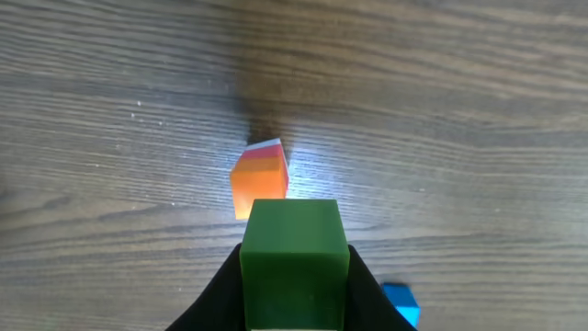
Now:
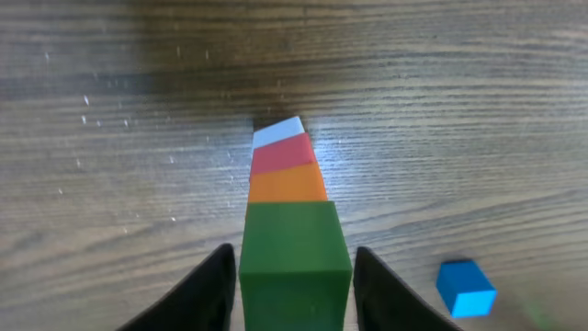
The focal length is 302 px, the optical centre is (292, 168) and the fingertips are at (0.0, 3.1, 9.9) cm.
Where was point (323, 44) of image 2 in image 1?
[303, 93]
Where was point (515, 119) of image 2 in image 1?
[433, 167]
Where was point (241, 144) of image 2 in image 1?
[236, 153]
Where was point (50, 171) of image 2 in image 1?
[95, 148]
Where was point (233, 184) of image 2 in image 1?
[225, 182]
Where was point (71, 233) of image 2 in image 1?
[92, 202]
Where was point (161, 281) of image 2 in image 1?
[148, 259]
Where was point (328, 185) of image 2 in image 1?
[296, 196]
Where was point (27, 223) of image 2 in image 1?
[62, 187]
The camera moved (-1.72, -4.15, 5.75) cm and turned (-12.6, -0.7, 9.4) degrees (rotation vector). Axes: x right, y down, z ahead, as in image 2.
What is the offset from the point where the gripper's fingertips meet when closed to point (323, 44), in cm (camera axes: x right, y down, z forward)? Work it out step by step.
In image 1: (303, 93)
Lens distortion: small
With the camera's turn undone = (303, 93) rotated by (12.6, 0.7, -9.4) degrees = (289, 16)
Parallax in x = 289 - 323 = -34 px
Pixels from centre = 289 - 292 = -3 px
Depth = (focal length * move right - pixels from centre * move ahead) / parallax = (302 * (-1.72) - (-3) * 5.75) / (-34) = (-519.44 - (-17.25)) / (-34) = -502.19 / (-34) = 14.8 cm
Right of the camera = (x - centre x) * depth / focal length = (323 - 292) * 14.8 / 302 = 1.5 cm
Down from the camera = (y - centre y) * depth / focal length = (44 - 168) * 14.8 / 302 = -6.1 cm
Offset = (right, down, depth) - fingertips = (1.5, -6.1, 14.8) - (0.0, 3.1, 9.9) = (1.5, -9.2, 4.9) cm
Between the fingers? no
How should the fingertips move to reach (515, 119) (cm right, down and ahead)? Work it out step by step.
In image 1: (433, 167)
Lens distortion: small
With the camera's turn undone = (433, 167) rotated by (12.6, 0.7, -9.4) degrees = (435, 75)
Parallax in x = 435 - 515 = -80 px
Pixels from centre = 435 - 292 = 143 px
Depth = (focal length * move right - pixels from centre * move ahead) / parallax = (302 * (-1.72) - 143 * 5.75) / (-80) = (-519.44 - 822.25) / (-80) = -1341.69 / (-80) = 16.8 cm
Right of the camera: about 12.6 cm
Down from the camera: about -2.8 cm
Offset = (right, down, depth) - fingertips = (12.6, -2.8, 16.8) - (0.0, 3.1, 9.9) = (12.6, -5.9, 6.9) cm
Between the fingers? no
